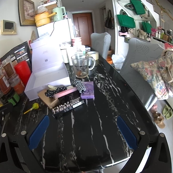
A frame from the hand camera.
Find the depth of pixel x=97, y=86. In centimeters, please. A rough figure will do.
approx. 36 cm
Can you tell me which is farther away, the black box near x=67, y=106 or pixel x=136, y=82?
pixel x=136, y=82
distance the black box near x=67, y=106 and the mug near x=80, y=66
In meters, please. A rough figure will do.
approx. 0.20 m
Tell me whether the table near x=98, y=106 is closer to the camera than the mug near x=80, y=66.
yes
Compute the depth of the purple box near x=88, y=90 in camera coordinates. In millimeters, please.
approx. 324 mm
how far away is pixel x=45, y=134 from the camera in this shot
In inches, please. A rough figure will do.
approx. 8 in
